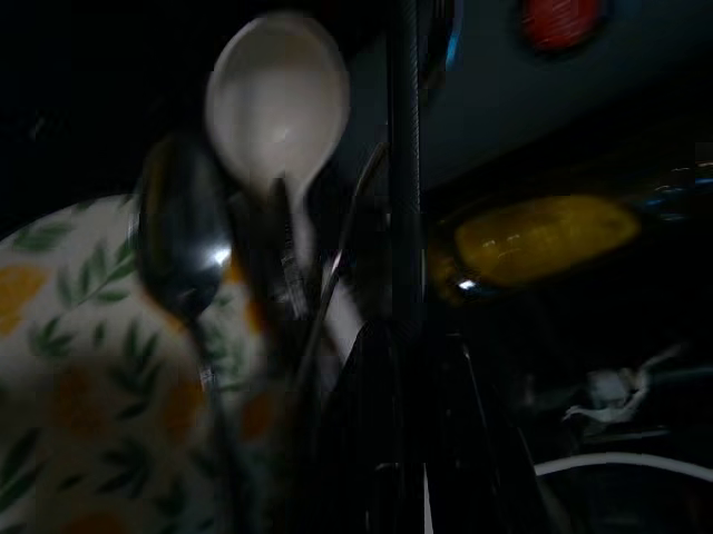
is the surface at (536, 237) nearer to camera compared to the surface at (607, 28)
(A) Yes (B) No
B
Now determine: the surface at (403, 349) or the surface at (203, 404), which is farther from the camera?
(A) the surface at (203, 404) (B) the surface at (403, 349)
A
Is distance camera to the surface at (406, 140) smaller than 4.4 centimeters?
(A) Yes (B) No
B
Please tell me the depth of the surface at (120, 320) as seen from the camera.
(A) 14.8 centimeters (B) 8.1 centimeters (C) 26.8 centimeters (D) 4.5 centimeters
A
Please compute the straight-line distance between the surface at (403, 349) and the surface at (486, 264).
(A) 20.1 centimeters (B) 7.8 centimeters (C) 32.3 centimeters (D) 12.5 centimeters
C
Measure how far the surface at (203, 404) and the surface at (536, 237) are from each other.
(A) 50.6 centimeters (B) 130.4 centimeters (C) 31.5 centimeters (D) 81.2 centimeters
C
